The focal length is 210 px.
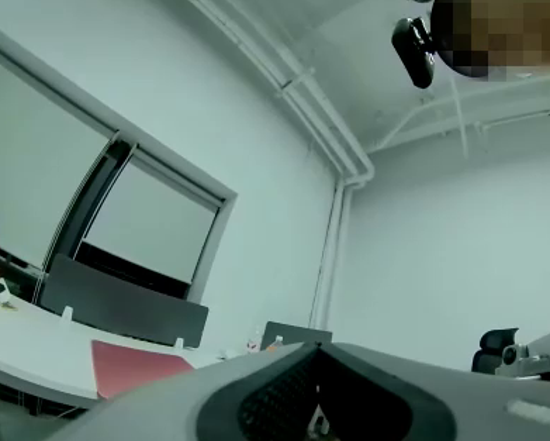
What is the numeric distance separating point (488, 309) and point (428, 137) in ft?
6.887

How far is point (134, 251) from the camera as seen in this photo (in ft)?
3.726

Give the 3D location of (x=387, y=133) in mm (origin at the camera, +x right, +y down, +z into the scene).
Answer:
(1348, -1115, 2323)

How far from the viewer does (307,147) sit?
213.9 centimetres

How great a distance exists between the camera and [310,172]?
209.7cm

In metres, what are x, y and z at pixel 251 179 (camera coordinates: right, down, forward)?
(-0.177, -0.299, 1.570)

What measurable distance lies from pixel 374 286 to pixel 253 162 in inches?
59.84

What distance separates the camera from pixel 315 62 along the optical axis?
1986mm

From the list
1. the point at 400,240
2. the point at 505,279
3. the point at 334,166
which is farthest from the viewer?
the point at 334,166

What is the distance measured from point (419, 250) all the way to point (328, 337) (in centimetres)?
116.7

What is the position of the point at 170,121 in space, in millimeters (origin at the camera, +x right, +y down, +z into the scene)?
(-634, -593, 1209)

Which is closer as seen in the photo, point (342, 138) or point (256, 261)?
point (256, 261)

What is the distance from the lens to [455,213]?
61.69 inches

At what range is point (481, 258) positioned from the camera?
1.239 metres

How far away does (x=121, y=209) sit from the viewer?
1.127 meters

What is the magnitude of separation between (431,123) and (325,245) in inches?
75.52

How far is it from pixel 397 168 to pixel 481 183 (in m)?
0.971

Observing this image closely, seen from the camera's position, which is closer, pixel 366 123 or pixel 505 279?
pixel 505 279

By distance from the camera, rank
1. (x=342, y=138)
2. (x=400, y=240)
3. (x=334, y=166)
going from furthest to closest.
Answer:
(x=334, y=166) > (x=342, y=138) > (x=400, y=240)

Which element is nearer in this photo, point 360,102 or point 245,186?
point 245,186

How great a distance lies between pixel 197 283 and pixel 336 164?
1.818 m

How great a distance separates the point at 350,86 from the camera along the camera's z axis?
2110 millimetres

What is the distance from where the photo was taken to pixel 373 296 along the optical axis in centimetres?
173.1
